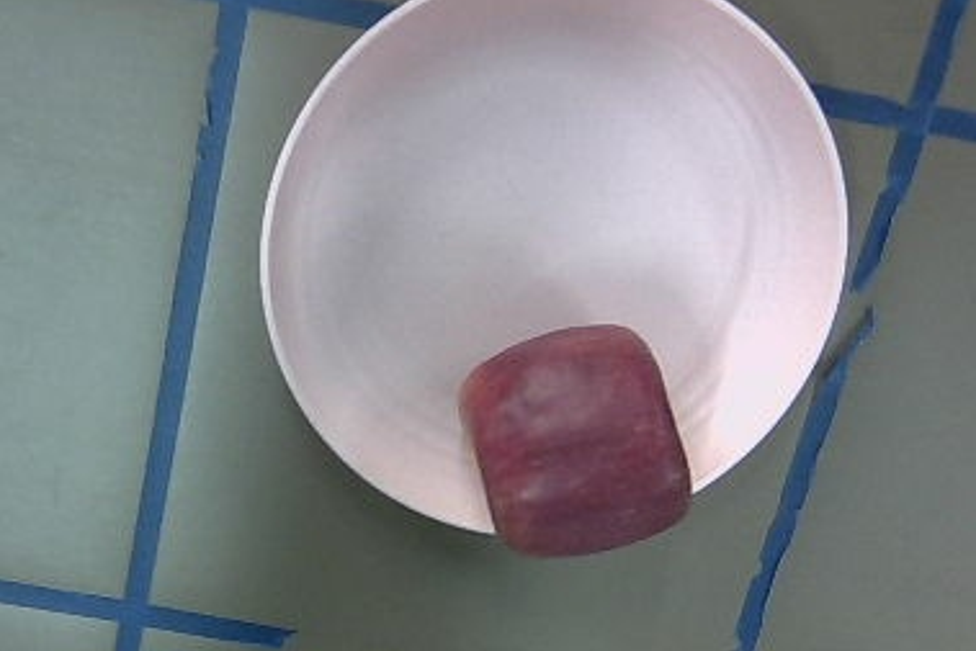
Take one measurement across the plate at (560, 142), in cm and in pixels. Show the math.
Physical size ~ 19.4 cm
Opposite edges: (263, 293), (839, 178)
Size in the image = sqrt((839 - 263)**2 + (293 - 178)**2) = 587 px
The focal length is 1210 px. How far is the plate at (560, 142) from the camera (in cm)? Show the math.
Depth = focal length * physical size / size in the image = 1210 * 19.4 / 587 = 40.0 cm
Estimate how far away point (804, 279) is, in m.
0.41
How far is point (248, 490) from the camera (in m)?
0.46
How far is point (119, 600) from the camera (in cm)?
47.1
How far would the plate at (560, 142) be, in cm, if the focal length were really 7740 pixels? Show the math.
Depth = focal length * physical size / size in the image = 7740 * 19.4 / 587 = 255.8 cm
